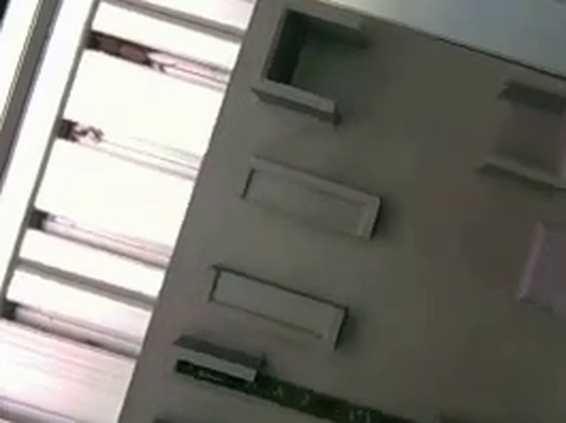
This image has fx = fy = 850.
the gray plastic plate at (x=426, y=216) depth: 34.7cm.
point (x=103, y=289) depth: 37.0cm.
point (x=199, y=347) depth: 34.3cm.
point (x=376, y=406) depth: 35.0cm.
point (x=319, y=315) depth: 34.2cm.
